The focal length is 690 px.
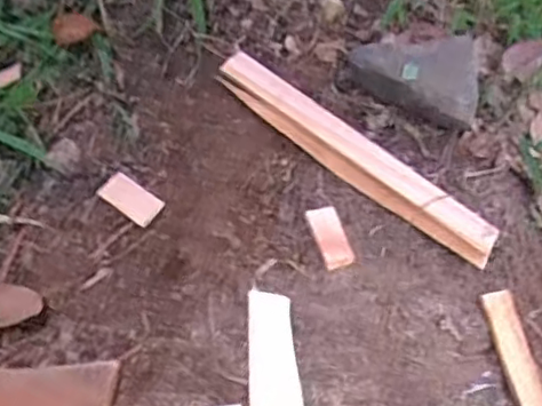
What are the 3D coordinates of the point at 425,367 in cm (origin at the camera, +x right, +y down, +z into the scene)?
(17.0, 18.0, 75.3)

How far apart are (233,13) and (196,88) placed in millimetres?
126

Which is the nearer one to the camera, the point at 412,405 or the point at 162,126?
the point at 412,405

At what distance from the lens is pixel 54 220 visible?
838mm

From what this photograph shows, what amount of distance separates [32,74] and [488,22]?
25.38 inches

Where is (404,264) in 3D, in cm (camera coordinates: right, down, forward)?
(15.8, 7.3, 80.8)

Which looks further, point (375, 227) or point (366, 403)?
point (375, 227)

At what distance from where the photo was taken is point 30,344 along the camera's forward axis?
0.773 meters

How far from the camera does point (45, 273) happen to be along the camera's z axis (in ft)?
2.646

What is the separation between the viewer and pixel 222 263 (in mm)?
789

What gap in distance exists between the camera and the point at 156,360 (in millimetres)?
739

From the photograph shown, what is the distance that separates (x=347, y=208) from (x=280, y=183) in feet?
0.280

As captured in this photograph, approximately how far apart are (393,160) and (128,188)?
31.8 cm

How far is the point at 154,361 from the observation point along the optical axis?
2.421 feet

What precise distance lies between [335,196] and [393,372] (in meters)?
0.217

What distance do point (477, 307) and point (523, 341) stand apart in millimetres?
86

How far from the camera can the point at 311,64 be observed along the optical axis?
35.60 inches

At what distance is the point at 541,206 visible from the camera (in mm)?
958

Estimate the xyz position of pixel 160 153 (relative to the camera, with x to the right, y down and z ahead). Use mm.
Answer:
(-132, -60, 860)

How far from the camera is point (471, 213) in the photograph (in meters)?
0.830

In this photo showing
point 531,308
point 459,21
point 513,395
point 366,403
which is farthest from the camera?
point 459,21

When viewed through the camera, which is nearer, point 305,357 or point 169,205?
point 305,357

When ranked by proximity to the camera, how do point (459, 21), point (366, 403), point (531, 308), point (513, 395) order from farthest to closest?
point (459, 21), point (531, 308), point (513, 395), point (366, 403)
